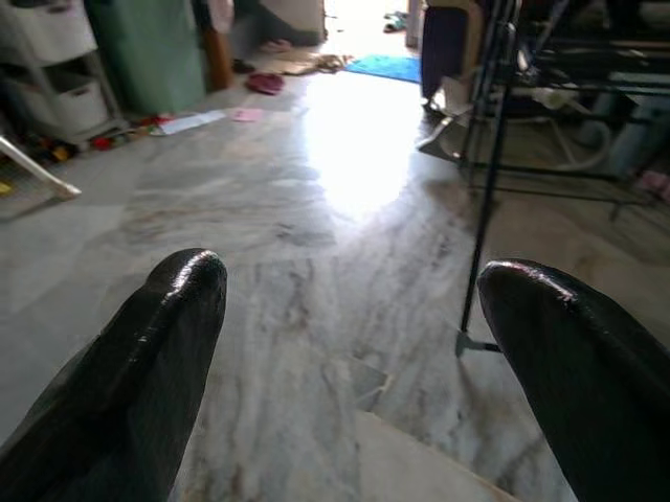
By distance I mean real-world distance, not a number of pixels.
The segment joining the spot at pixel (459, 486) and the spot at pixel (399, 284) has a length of 47.4 centimeters.
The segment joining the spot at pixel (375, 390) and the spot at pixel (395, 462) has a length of 14.2 centimeters.
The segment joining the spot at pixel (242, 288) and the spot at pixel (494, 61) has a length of 85.0 centimeters.
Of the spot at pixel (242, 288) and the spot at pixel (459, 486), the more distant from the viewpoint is the spot at pixel (242, 288).
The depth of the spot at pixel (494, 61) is 106.3 centimeters.
